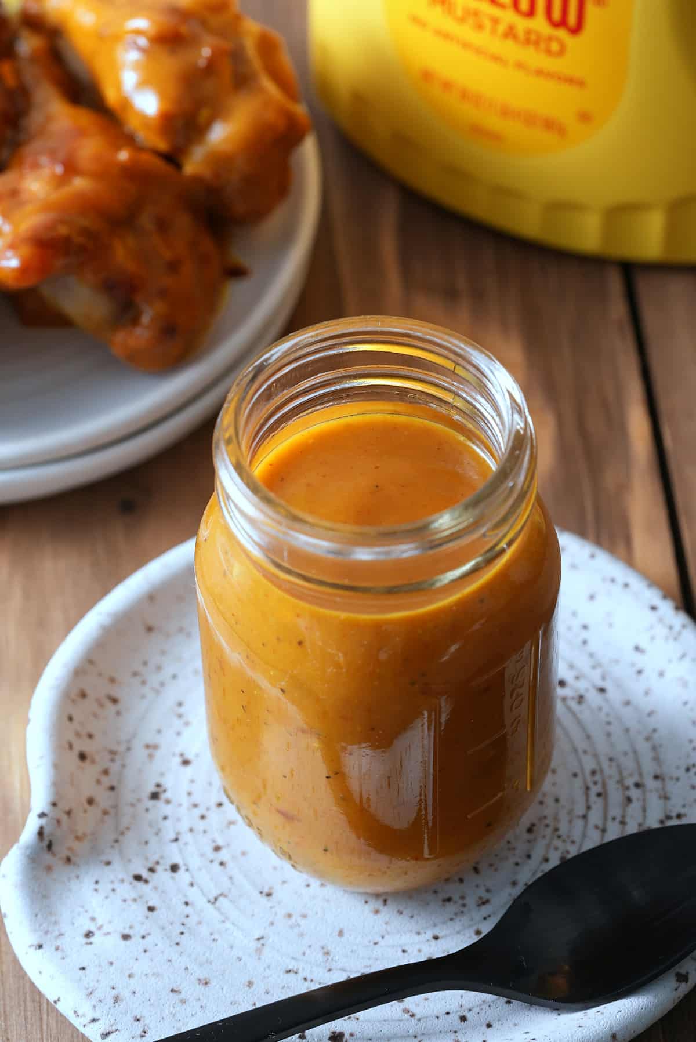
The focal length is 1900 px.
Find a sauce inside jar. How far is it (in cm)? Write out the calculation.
Pixel: (379, 673)
Edge pixels: (371, 402), (388, 890)
Size in pixels = √((388 − 371)² + (890 − 402)²) = 488 px
Physical size ≈ 11.2 cm
Distance from the camera = focal length × physical size ÷ size in pixels = 1900 × 11.2 ÷ 488 = 43.6 cm
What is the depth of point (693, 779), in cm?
49.6
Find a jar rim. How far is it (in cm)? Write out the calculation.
Pixel: (376, 538)
Edge pixels: (214, 456), (532, 441)
Size in pixels = √((532 − 214)² + (456 − 441)²) = 318 px
Physical size ≈ 6.9 cm
Distance from the camera = focal length × physical size ÷ size in pixels = 1900 × 6.9 ÷ 318 = 41.2 cm
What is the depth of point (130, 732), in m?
0.516
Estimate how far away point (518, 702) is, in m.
0.442
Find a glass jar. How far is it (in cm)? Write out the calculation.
Pixel: (379, 618)
Edge pixels: (371, 318), (388, 889)
Size in pixels = √((388 − 371)² + (889 − 318)²) = 571 px
Physical size ≈ 13.0 cm
Distance from the camera = focal length × physical size ÷ size in pixels = 1900 × 13.0 ÷ 571 = 43.3 cm
